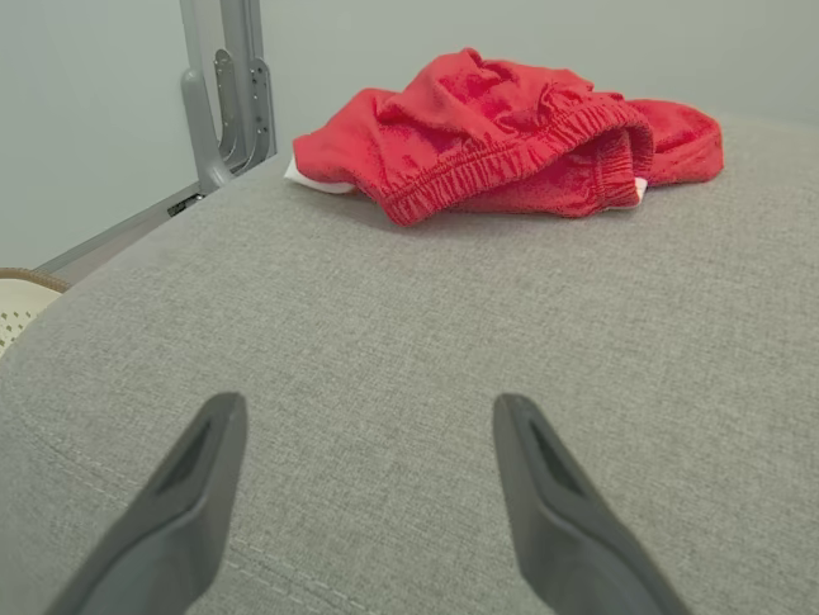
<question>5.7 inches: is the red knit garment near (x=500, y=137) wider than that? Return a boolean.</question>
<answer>False</answer>
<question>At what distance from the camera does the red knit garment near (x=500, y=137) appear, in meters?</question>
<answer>It's about 0.262 meters away.</answer>
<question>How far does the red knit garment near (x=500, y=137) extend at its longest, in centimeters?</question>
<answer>I make the red knit garment near (x=500, y=137) about 22.1 centimeters.</answer>
